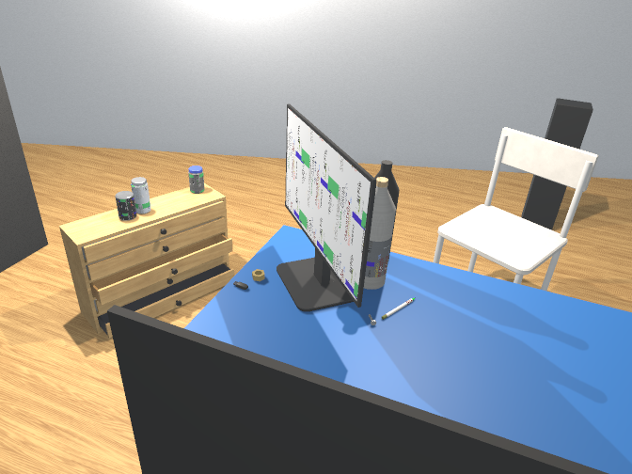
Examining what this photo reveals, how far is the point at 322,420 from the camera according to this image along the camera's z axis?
2.795ft

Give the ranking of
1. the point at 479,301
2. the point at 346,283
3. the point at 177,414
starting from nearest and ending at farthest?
the point at 177,414 < the point at 346,283 < the point at 479,301

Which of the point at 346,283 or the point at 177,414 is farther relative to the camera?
the point at 346,283

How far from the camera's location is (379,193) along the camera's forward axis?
4.093 ft

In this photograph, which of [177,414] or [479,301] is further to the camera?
[479,301]

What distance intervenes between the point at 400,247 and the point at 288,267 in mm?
1625

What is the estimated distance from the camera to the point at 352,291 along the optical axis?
1137mm

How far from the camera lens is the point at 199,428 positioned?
1.010 m

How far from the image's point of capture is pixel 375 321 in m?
1.239

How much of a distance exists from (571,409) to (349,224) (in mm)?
609

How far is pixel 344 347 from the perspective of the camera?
1.172 meters

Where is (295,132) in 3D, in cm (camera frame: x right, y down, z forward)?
(-5.4, -27.9, 132.7)

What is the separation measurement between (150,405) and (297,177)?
2.226ft

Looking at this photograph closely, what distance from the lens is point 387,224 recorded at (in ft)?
4.162

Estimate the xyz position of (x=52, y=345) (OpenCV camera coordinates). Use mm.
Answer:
(-1124, 463, 2130)

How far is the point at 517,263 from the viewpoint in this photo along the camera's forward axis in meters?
2.011

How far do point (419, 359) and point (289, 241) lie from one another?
591mm

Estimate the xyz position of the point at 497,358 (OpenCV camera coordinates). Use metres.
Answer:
(0.424, 0.285, 1.164)

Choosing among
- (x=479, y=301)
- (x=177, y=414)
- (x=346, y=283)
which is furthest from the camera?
(x=479, y=301)

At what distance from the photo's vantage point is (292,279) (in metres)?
1.374

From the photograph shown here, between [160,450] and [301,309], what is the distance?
17.83 inches

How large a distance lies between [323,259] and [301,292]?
107 mm
